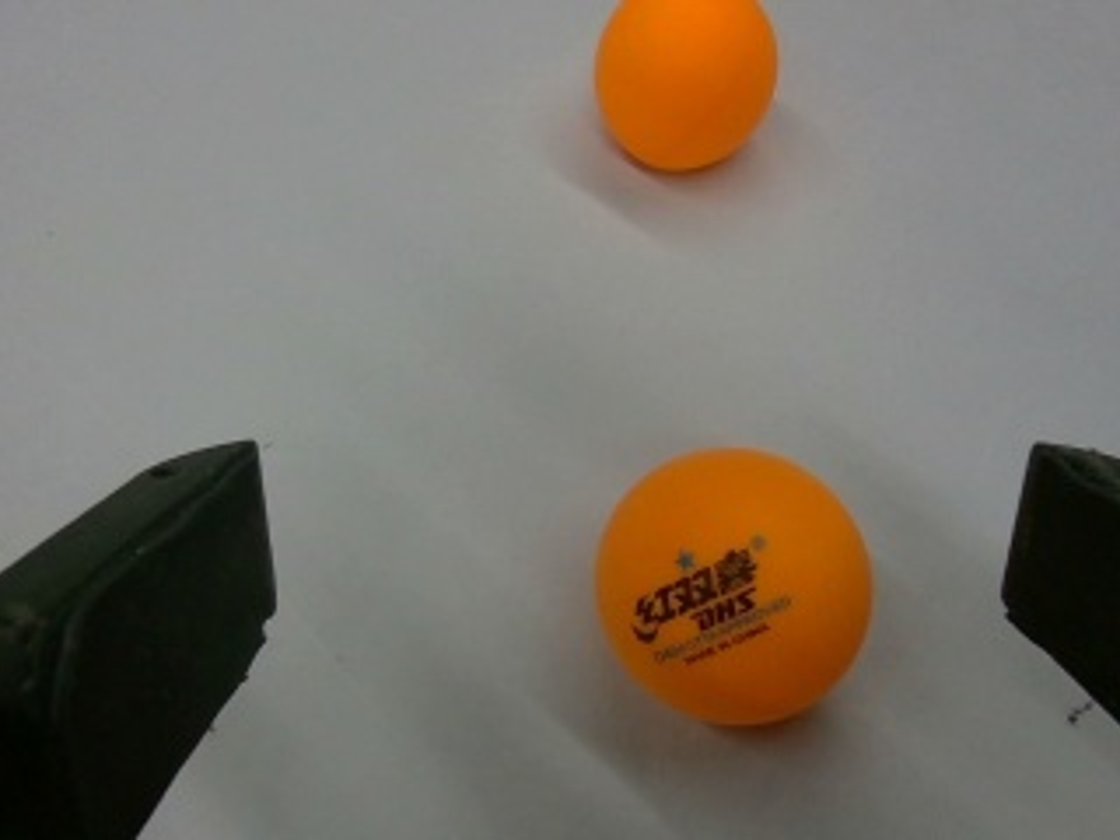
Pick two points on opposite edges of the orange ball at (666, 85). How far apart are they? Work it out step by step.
Physical size ≈ 3.8 cm
Edge pixels: (596, 85), (775, 85)
Apparent size = 775 - 596 = 179 px
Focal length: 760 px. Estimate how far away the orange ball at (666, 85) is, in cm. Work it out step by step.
Depth = focal length · physical size / apparent size = 760 · 3.8 / 179 = 16.1 cm
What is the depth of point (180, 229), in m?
0.166
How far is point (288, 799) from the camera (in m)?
0.116
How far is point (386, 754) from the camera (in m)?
0.119
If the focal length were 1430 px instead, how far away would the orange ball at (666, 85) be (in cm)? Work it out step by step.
Depth = focal length · physical size / apparent size = 1430 · 3.8 / 179 = 30.4 cm
